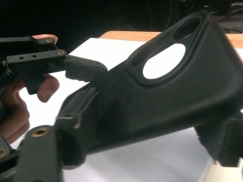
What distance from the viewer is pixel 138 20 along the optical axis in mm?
1524

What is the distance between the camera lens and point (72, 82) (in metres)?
0.462

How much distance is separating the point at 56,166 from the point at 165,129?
48 millimetres

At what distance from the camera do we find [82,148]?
3.96 inches

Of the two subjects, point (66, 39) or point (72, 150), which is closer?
point (72, 150)

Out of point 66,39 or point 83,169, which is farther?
point 66,39

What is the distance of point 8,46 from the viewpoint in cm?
14.0

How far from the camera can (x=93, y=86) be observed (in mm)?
145

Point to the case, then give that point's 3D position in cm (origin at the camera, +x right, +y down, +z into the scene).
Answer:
(179,94), at (2.3, 0.1, 6.5)

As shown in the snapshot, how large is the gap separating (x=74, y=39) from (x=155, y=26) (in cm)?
76.6

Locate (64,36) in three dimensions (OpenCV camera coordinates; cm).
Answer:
(-41.5, -40.0, 122.5)

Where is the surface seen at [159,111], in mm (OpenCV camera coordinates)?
(16, 9, 70)

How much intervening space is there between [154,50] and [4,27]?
1.120 m

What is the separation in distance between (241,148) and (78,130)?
0.087 metres

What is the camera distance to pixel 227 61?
57mm

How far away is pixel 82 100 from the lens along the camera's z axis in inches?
4.25

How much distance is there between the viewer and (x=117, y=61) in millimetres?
466

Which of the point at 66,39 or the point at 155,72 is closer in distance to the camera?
the point at 155,72
